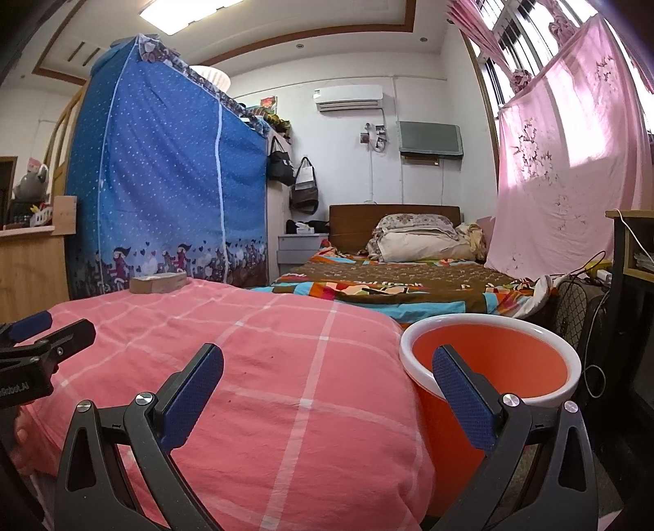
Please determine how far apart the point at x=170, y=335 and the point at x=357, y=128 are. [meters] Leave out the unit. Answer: 2.94
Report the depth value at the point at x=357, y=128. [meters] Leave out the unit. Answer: 2.55
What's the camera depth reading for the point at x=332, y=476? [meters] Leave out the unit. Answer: 0.12
